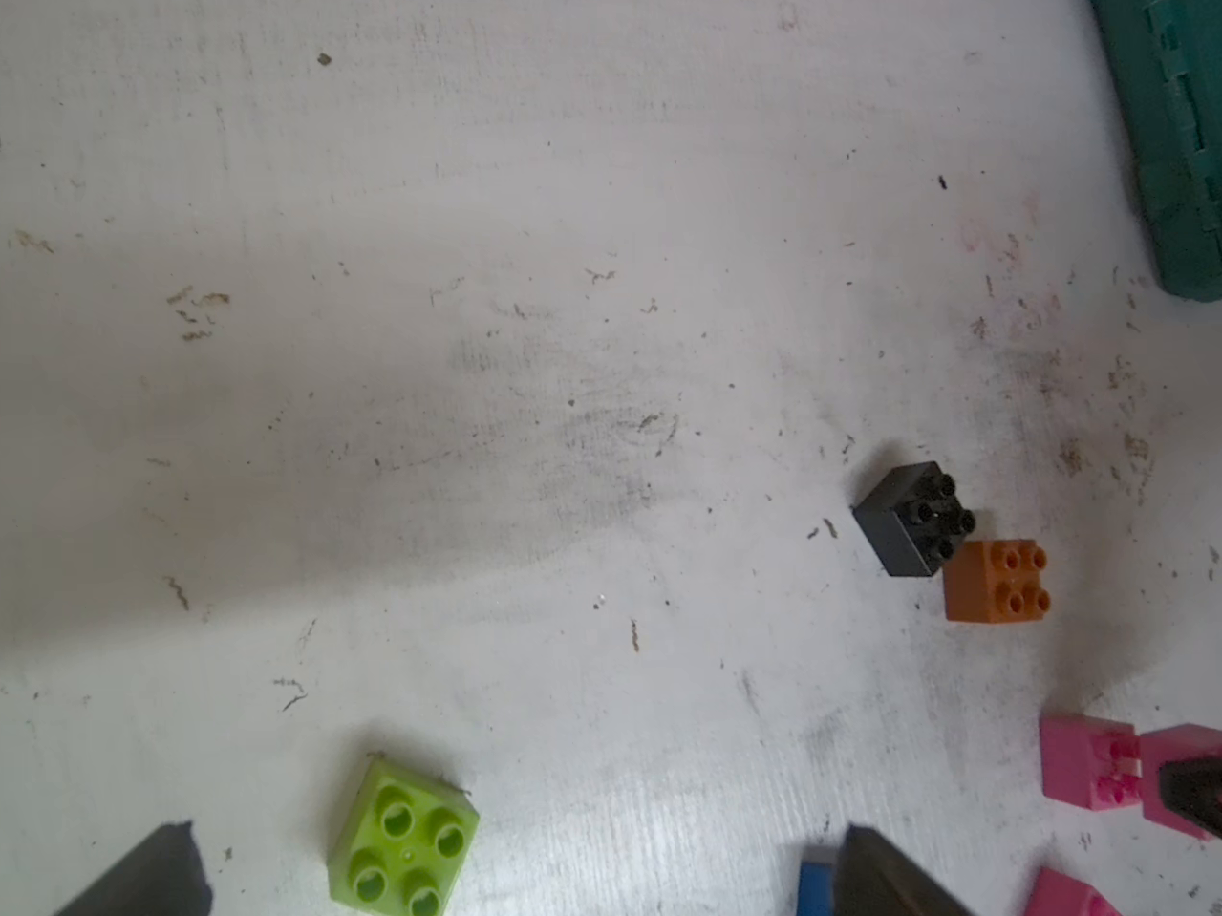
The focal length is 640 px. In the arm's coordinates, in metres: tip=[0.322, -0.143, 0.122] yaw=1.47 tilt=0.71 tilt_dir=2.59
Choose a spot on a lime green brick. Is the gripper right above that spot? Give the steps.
Lime green brick: pixel (403, 845)
Going straight down, the gripper lands at: (393, 731)
Offset right in the image ≈ 0.000 m
Offset up in the image ≈ -0.025 m
Image right, in the arm's axes = (cos(yaw), sin(yaw)) = (cos(1.47), sin(1.47)) = (0.101, 0.995)
Image up, in the arm's axes = (-sin(yaw), cos(yaw)) = (-0.995, 0.101)
Move = offset right × image right + offset up × image up = 0.000 × (0.101, 0.995) + (-0.025) × (-0.995, 0.101) = (0.025, -0.003) m
New position = tip + move = (0.322, -0.143) + (0.025, -0.003) = (0.347, -0.146) m
Length of the move = √(0.025² + (-0.003)²) = 0.025 m
Lined up (within 0.02 m)? 0.025 ≥ 0.02, so no
